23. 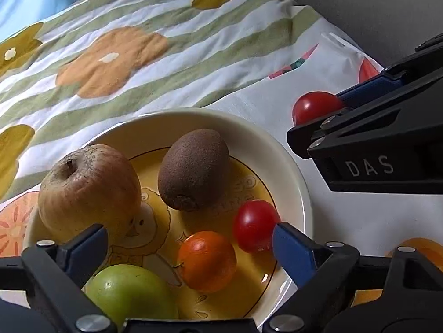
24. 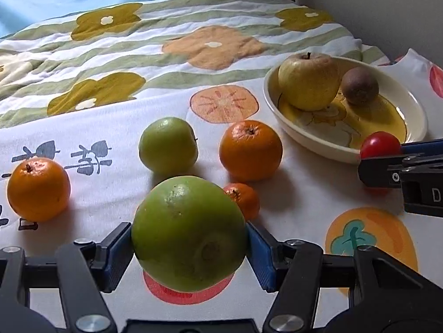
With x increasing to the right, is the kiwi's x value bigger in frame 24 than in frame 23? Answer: yes
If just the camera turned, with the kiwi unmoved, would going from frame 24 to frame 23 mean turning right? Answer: yes
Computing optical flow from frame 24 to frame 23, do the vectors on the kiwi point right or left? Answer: left
